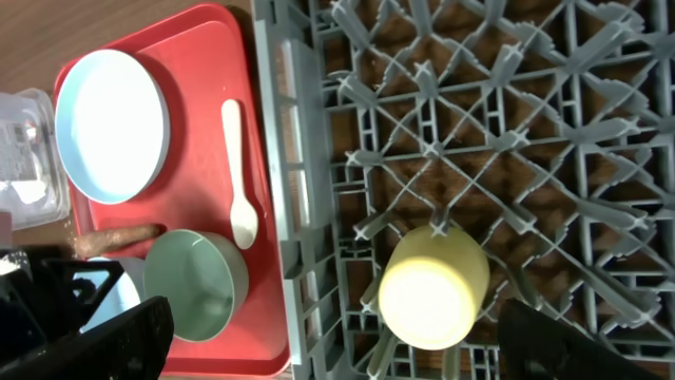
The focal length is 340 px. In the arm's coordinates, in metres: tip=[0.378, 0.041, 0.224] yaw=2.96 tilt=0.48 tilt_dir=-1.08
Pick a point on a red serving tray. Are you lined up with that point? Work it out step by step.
Red serving tray: at (188, 49)
Going straight down, the gripper lands at: (413, 214)
Gap right in the image ≈ -0.253 m
Gap up in the image ≈ 0.175 m
Image right, in the arm's axes = (cos(yaw), sin(yaw)) = (cos(2.96), sin(2.96)) = (-0.984, 0.181)
Image up, in the arm's axes = (-sin(yaw), cos(yaw)) = (-0.181, -0.984)
Move = gap right × image right + gap up × image up = -0.253 × (-0.984, 0.181) + 0.175 × (-0.181, -0.984) = (0.217, -0.218) m
New position = tip + move = (0.378, 0.041) + (0.217, -0.218) = (0.595, -0.177) m
Distance to move = √(0.217² + (-0.218)²) = 0.308 m
Lined up (within 0.02 m)? 0.308 ≥ 0.02, so no
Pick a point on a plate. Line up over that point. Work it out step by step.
Plate: at (113, 128)
Going straight down, the gripper lands at: (413, 214)
Gap right in the image ≈ -0.371 m
Gap up in the image ≈ 0.090 m
Image right, in the arm's axes = (cos(yaw), sin(yaw)) = (cos(2.96), sin(2.96)) = (-0.984, 0.181)
Image up, in the arm's axes = (-sin(yaw), cos(yaw)) = (-0.181, -0.984)
Move = gap right × image right + gap up × image up = -0.371 × (-0.984, 0.181) + 0.090 × (-0.181, -0.984) = (0.349, -0.156) m
New position = tip + move = (0.378, 0.041) + (0.349, -0.156) = (0.727, -0.115) m
Distance to move = √(0.349² + (-0.156)²) = 0.382 m
Already lined up (within 0.02 m)? 0.382 ≥ 0.02, so no
